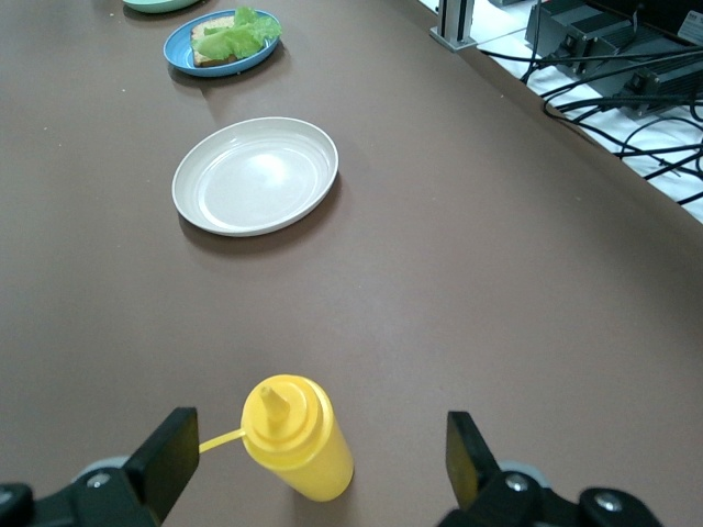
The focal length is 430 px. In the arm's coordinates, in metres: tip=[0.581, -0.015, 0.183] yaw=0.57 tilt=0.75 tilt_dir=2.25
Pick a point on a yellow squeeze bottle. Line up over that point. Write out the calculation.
Yellow squeeze bottle: pixel (291, 434)
Going straight down, the gripper lands at: (365, 492)
Gap right in the image ≈ -0.022 m
Gap up in the image ≈ 0.005 m
Image right, in the arm's axes = (cos(yaw), sin(yaw)) = (cos(0.57), sin(0.57)) = (0.842, 0.540)
Image up, in the arm's axes = (-sin(yaw), cos(yaw)) = (-0.540, 0.842)
Move = gap right * image right + gap up * image up = -0.022 * (0.842, 0.540) + 0.005 * (-0.540, 0.842) = (-0.021, -0.008) m
Target = tip + move = (0.581, -0.015) + (-0.021, -0.008) = (0.560, -0.023) m
Distance to move = sqrt((-0.021)^2 + (-0.008)^2) = 0.022 m
Lined up already (within 0.02 m)? 0.022 >= 0.02, so no
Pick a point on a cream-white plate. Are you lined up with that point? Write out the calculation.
Cream-white plate: pixel (255, 176)
Going straight down, the gripper lands at: (365, 492)
Gap right in the image ≈ -0.126 m
Gap up in the image ≈ 0.353 m
Image right, in the arm's axes = (cos(yaw), sin(yaw)) = (cos(0.57), sin(0.57)) = (0.842, 0.540)
Image up, in the arm's axes = (-sin(yaw), cos(yaw)) = (-0.540, 0.842)
Move = gap right * image right + gap up * image up = -0.126 * (0.842, 0.540) + 0.353 * (-0.540, 0.842) = (-0.297, 0.229) m
Target = tip + move = (0.581, -0.015) + (-0.297, 0.229) = (0.284, 0.214) m
Distance to move = sqrt((-0.297)^2 + 0.229^2) = 0.375 m
Lined up (within 0.02 m)? 0.375 >= 0.02, so no
